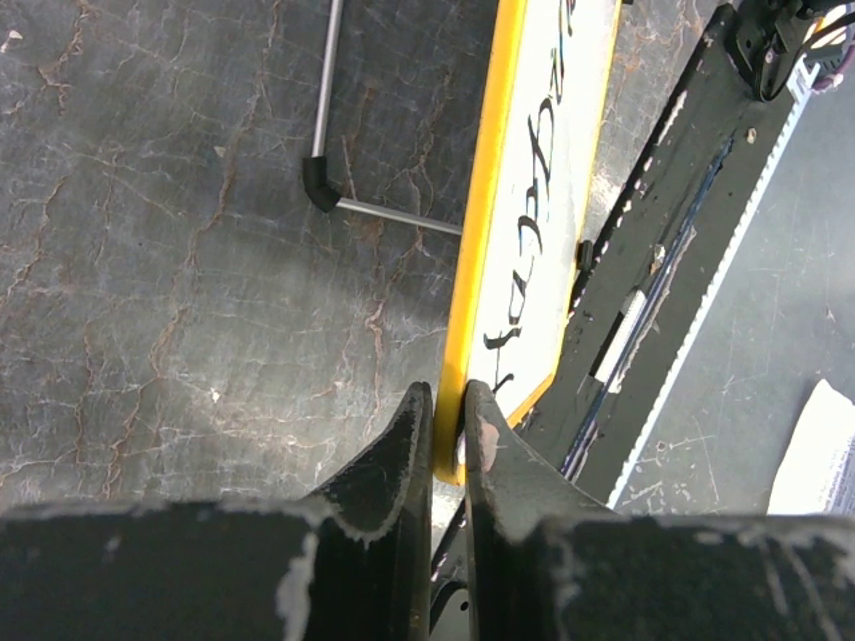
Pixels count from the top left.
<question>The yellow strip located at (481, 226) — how far ahead of the fingertips along the approach axis?</question>
<answer>1.9 cm</answer>
<question>What's the sideways correction so the jaws line up with the yellow strip located at (481, 226)?</question>
<answer>right by 0.8 cm</answer>
<question>How far ahead, along the approach direction, is the whiteboard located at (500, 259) from the gripper fingers?</question>
<answer>2.4 cm</answer>
<question>lateral offset of the whiteboard from the end effector's fingertips.</question>
<answer>right by 1.3 cm</answer>
